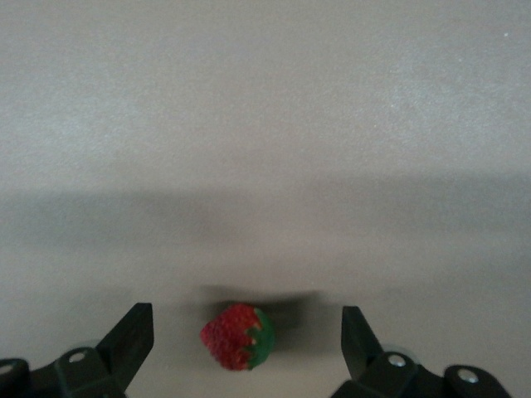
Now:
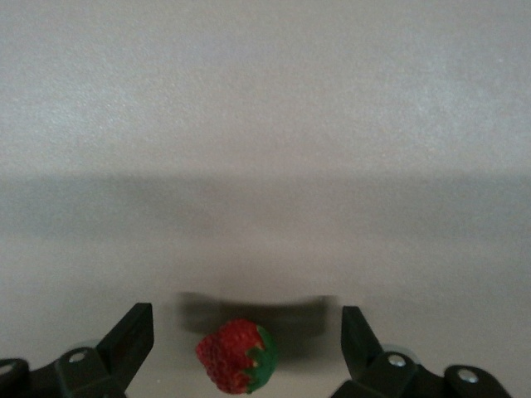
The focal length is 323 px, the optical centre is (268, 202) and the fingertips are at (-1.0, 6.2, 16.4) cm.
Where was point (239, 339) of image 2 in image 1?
[238, 321]
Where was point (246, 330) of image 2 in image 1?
[244, 313]
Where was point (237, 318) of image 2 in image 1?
[237, 304]
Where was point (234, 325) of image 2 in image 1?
[234, 309]
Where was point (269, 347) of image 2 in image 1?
[266, 327]
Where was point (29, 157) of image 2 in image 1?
[43, 166]
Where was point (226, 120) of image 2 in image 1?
[219, 124]
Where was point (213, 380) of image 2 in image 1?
[216, 358]
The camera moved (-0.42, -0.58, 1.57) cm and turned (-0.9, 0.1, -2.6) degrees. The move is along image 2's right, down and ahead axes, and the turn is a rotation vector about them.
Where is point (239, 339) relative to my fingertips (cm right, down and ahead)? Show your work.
Same point in image 1: (238, 321)
Lens distortion: small
With the camera's turn undone = (238, 321) rotated by (0.9, -0.1, 2.6) degrees = (232, 314)
Shift in y = 314 - 339 = -25 px
Pixels from centre = 314 - 202 = 112 px
Depth = (focal length × move down - pixels from centre × move ahead) / shift = (323 × (-0.58) - 112 × 1.57) / (-25) = (-187.34 - 175.84) / (-25) = -363.18 / (-25) = 14.5 cm
Right of the camera = (x - centre x) × depth / focal length = (239 - 268) × 14.5 / 323 = -1.3 cm
Down from the camera = (y - centre y) × depth / focal length = (339 - 202) × 14.5 / 323 = 6.2 cm
From the fingertips = (right, down, depth) - fingertips = (-1.3, 6.2, 14.5) - (-1.0, 6.2, 16.4) = (-0.3, 0.0, -1.9) cm
Between the fingers? yes
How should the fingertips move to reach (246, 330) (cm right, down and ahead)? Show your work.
Same point in image 1: (244, 313)
Lens distortion: small
With the camera's turn undone = (244, 313) rotated by (0.9, -0.1, 2.6) degrees = (239, 306)
Shift in y = 306 - 330 = -24 px
Pixels from centre = 306 - 202 = 104 px
Depth = (focal length × move down - pixels from centre × move ahead) / shift = (323 × (-0.58) - 104 × 1.57) / (-24) = (-187.34 - 163.28) / (-24) = -350.62 / (-24) = 14.6 cm
Right of the camera = (x - centre x) × depth / focal length = (246 - 268) × 14.6 / 323 = -1.0 cm
Down from the camera = (y - centre y) × depth / focal length = (330 - 202) × 14.6 / 323 = 5.8 cm
From the fingertips = (right, down, depth) - fingertips = (-1.0, 5.8, 14.6) - (-1.0, 6.2, 16.4) = (0.0, -0.4, -1.8) cm
Between the fingers? yes
